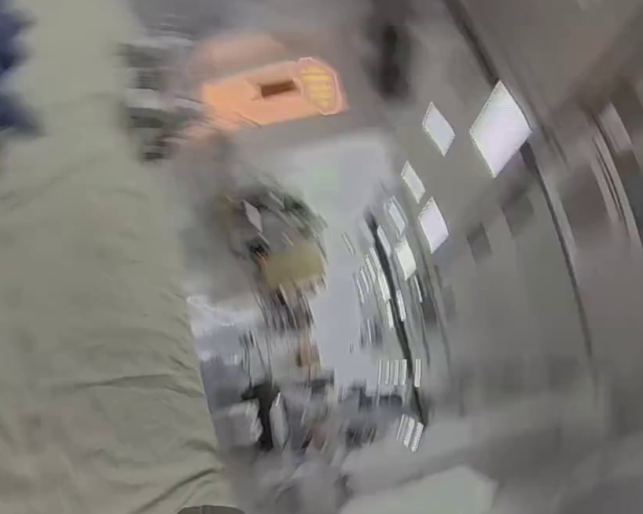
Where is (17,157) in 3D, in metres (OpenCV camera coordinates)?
(-0.376, -0.143, 0.475)

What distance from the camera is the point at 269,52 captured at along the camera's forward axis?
7.787 m

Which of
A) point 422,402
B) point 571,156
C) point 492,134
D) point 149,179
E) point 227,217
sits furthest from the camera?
point 422,402

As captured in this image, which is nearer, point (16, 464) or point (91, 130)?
point (16, 464)

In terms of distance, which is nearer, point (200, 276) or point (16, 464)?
point (16, 464)

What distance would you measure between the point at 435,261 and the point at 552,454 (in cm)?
375.3

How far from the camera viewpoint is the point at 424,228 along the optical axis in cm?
791.1

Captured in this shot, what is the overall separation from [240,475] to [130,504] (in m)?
2.985

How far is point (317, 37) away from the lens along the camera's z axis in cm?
787.6

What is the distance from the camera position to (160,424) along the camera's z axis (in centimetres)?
75.4

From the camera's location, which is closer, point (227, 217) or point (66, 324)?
point (66, 324)

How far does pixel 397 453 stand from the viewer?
576.0 centimetres

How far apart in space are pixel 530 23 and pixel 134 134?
6.425m

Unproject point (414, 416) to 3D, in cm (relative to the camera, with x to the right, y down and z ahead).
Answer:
(166.0, 260.4, 722.0)

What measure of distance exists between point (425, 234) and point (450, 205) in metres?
0.721

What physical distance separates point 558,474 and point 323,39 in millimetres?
8238

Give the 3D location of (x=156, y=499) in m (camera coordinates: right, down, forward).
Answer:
(-0.259, 0.397, 0.620)

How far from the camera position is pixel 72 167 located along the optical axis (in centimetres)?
64.3

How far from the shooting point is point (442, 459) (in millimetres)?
5787

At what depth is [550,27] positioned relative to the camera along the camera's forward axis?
17.124 ft

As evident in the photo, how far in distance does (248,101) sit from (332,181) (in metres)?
2.068

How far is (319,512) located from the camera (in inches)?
197.79

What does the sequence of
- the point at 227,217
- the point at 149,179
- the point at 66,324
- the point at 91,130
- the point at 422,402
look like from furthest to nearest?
the point at 422,402 → the point at 227,217 → the point at 149,179 → the point at 91,130 → the point at 66,324
